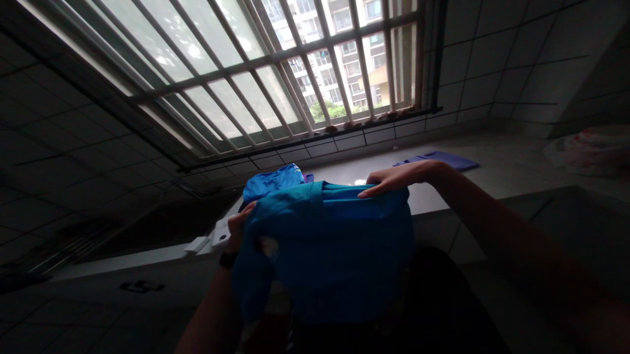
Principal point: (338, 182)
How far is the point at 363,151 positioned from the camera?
812 millimetres

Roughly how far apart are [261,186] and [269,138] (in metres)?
0.38

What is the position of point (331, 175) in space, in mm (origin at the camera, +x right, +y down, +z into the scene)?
(-32, -40, 707)

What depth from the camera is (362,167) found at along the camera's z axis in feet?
2.38

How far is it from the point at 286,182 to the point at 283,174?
6.0 centimetres

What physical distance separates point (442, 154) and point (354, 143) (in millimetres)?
388

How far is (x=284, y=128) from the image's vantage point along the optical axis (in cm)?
71.7

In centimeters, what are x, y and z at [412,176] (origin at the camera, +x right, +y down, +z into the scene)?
(10.8, -0.9, 22.5)

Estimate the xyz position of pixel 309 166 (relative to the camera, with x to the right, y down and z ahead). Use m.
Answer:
(-0.150, -0.105, 0.799)

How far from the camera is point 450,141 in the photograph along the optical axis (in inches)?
28.64

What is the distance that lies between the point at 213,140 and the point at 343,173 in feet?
2.14

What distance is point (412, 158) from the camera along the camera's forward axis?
63.7cm

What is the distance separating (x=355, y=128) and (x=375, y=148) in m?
0.17

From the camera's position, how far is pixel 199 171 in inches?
31.89

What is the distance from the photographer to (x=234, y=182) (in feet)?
2.92

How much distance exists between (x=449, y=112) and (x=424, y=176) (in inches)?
28.63

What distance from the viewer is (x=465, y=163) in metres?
0.52

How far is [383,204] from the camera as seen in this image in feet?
0.78
